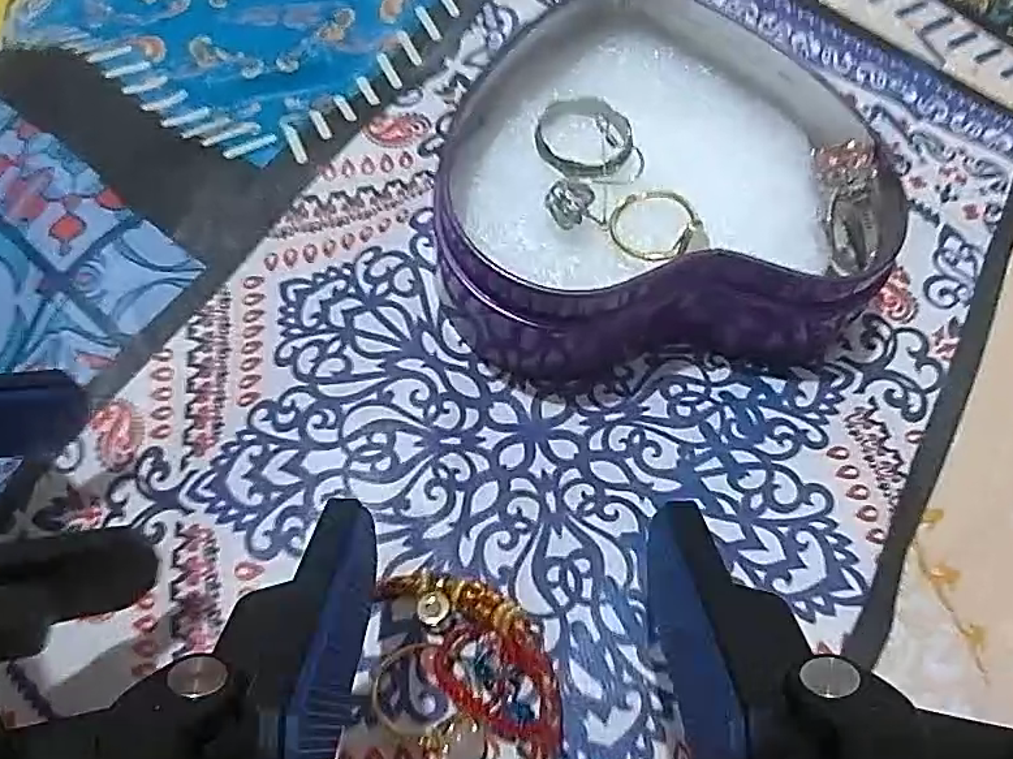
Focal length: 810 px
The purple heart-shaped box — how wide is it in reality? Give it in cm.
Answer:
9.6 cm
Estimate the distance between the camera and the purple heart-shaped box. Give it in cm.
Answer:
15.7 cm
